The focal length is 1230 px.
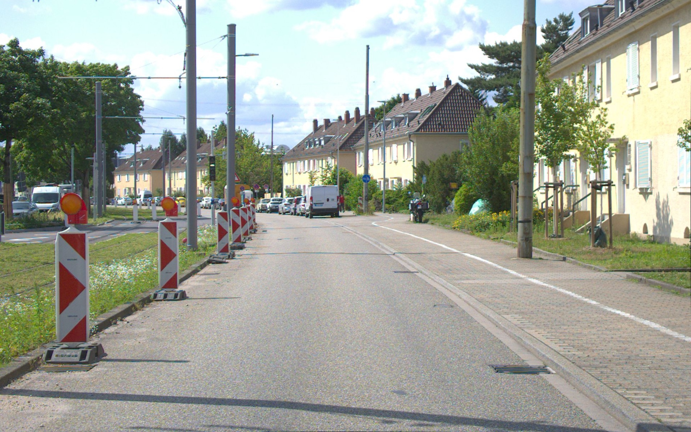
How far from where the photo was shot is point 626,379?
963cm

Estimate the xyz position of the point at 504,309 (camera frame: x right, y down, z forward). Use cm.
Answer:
(202, 122, 1547)

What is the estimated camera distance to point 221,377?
9.82m

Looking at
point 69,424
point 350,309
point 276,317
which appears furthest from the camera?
point 350,309

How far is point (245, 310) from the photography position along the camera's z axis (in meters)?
15.6

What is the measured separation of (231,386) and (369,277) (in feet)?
39.1

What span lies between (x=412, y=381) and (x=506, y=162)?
35874mm

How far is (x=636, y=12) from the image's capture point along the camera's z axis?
39820mm

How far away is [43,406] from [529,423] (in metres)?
3.40

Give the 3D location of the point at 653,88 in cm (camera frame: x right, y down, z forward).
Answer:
(895, -353, 3555)

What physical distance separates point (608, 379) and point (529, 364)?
4.52 ft

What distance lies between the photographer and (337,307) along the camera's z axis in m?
16.0

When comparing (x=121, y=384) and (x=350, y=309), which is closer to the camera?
(x=121, y=384)

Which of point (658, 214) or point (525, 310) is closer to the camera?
point (525, 310)

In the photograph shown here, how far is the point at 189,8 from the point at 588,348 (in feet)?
77.3

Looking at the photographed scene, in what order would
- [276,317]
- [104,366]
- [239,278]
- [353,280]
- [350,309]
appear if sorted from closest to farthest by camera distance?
[104,366] → [276,317] → [350,309] → [353,280] → [239,278]

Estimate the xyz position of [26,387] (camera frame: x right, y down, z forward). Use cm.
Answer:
(-245, 135, 952)

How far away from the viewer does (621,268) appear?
23077 mm

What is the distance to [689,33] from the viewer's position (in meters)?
32.2

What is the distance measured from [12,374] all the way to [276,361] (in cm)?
227

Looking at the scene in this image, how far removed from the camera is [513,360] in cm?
1123

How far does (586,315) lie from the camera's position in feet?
48.5

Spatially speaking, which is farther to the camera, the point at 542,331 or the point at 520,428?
the point at 542,331
